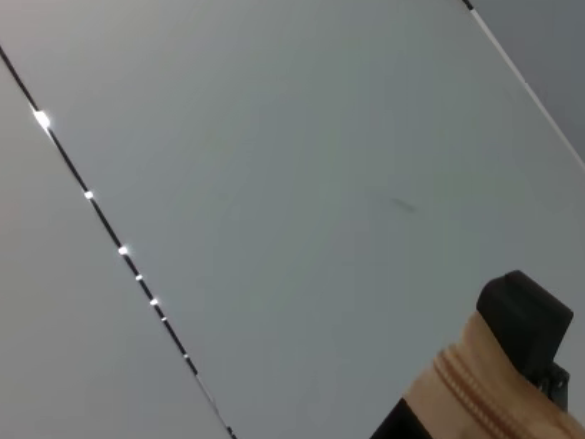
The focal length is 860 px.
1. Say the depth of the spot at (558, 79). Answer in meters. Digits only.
0.754
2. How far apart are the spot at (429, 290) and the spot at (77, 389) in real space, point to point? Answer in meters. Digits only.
0.309
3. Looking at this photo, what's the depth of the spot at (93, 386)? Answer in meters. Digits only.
0.741
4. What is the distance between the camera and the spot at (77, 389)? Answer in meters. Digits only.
0.741
